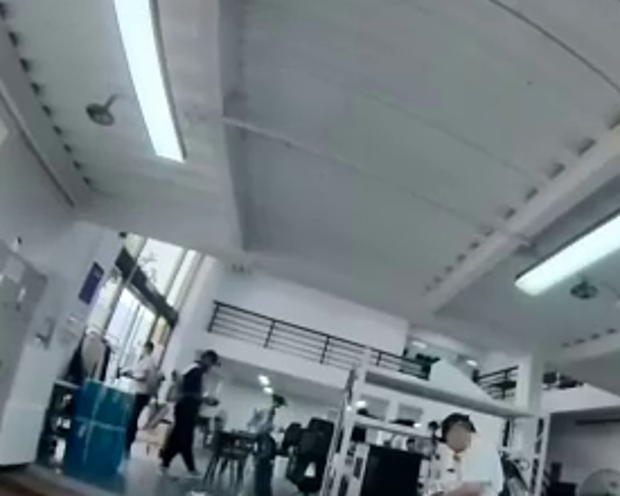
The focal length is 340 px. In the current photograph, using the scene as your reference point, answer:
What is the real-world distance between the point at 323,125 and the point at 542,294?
221.1 cm

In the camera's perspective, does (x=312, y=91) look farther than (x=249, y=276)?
No

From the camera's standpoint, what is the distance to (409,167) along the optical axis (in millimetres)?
2115

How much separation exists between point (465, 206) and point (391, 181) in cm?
51.9

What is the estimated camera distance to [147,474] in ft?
10.96

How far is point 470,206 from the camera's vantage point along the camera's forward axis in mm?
2152

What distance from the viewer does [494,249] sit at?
2140 millimetres

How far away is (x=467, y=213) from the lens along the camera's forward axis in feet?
7.21

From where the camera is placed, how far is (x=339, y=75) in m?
1.81

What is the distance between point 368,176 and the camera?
2317 millimetres

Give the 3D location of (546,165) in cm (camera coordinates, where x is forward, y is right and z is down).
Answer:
(164.7, 122.0, -54.6)

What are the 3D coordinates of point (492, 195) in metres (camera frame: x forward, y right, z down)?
(1.993, 1.082, -0.391)

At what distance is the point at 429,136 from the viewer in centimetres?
187.3

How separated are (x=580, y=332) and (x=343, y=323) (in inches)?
136.57

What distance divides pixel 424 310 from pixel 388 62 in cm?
236.1

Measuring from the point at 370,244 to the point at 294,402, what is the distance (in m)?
3.42

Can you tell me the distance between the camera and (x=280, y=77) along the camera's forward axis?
6.381 feet

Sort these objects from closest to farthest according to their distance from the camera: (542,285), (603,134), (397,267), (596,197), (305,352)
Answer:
1. (603,134)
2. (596,197)
3. (542,285)
4. (397,267)
5. (305,352)

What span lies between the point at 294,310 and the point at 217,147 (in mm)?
3464

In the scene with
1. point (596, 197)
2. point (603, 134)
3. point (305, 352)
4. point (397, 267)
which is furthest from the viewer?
point (305, 352)

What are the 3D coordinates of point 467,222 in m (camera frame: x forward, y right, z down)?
(2.277, 1.058, -0.230)

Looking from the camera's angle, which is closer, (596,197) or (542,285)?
(596,197)

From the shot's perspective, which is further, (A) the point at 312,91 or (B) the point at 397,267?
(B) the point at 397,267
